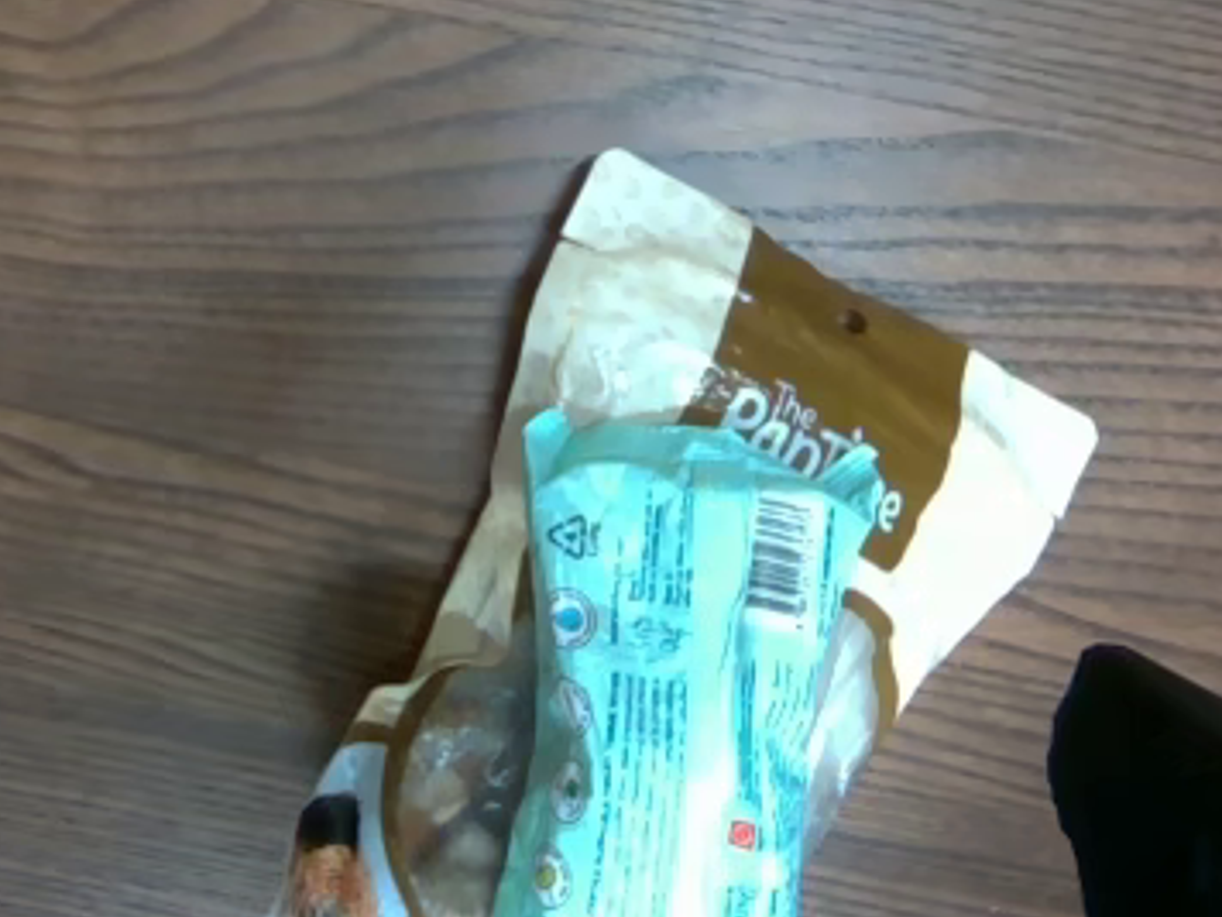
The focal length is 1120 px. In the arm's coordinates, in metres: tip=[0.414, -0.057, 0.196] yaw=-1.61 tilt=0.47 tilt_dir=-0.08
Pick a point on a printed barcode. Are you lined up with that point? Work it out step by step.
Printed barcode: pixel (787, 520)
Spot straight below the gripper: (478, 444)
Gap right in the image: about 0.067 m
Gap up in the image: about -0.011 m
Image right, in the arm's axes = (cos(yaw), sin(yaw)) = (cos(-1.61), sin(-1.61)) = (-0.039, -0.999)
Image up, in the arm's axes = (-sin(yaw), cos(yaw)) = (0.999, -0.039)
Move = gap right * image right + gap up * image up = 0.067 * (-0.039, -0.999) + (-0.011) * (0.999, -0.039) = (-0.014, -0.067) m
Goal = tip + move = (0.414, -0.057) + (-0.014, -0.067) = (0.400, -0.124) m
Length of the move = sqrt((-0.014)^2 + (-0.067)^2) = 0.068 m
Lined up (within 0.02 m)? 0.068 >= 0.02, so no
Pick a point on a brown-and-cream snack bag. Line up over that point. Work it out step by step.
Brown-and-cream snack bag: pixel (688, 331)
Spot straight below the gripper: (478, 444)
Gap right in the image: about 0.049 m
Gap up in the image: about 0.030 m
Image right, in the arm's axes = (cos(yaw), sin(yaw)) = (cos(-1.61), sin(-1.61)) = (-0.039, -0.999)
Image up, in the arm's axes = (-sin(yaw), cos(yaw)) = (0.999, -0.039)
Move = gap right * image right + gap up * image up = 0.049 * (-0.039, -0.999) + 0.030 * (0.999, -0.039) = (0.028, -0.050) m
Goal = tip + move = (0.414, -0.057) + (0.028, -0.050) = (0.442, -0.107) m
Length of the move = sqrt(0.028^2 + (-0.050)^2) = 0.057 m
Lined up before the move (within 0.02 m)? 0.057 >= 0.02, so no
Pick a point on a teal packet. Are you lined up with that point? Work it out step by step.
Teal packet: pixel (695, 544)
Spot straight below the gripper: (478, 444)
Gap right in the image: about 0.048 m
Gap up in the image: about -0.016 m
Image right, in the arm's axes = (cos(yaw), sin(yaw)) = (cos(-1.61), sin(-1.61)) = (-0.039, -0.999)
Image up, in the arm's axes = (-sin(yaw), cos(yaw)) = (0.999, -0.039)
Move = gap right * image right + gap up * image up = 0.048 * (-0.039, -0.999) + (-0.016) * (0.999, -0.039) = (-0.018, -0.047) m
Goal = tip + move = (0.414, -0.057) + (-0.018, -0.047) = (0.396, -0.104) m
Length of the move = sqrt((-0.018)^2 + (-0.047)^2) = 0.050 m
Lined up (within 0.02 m)? 0.050 >= 0.02, so no
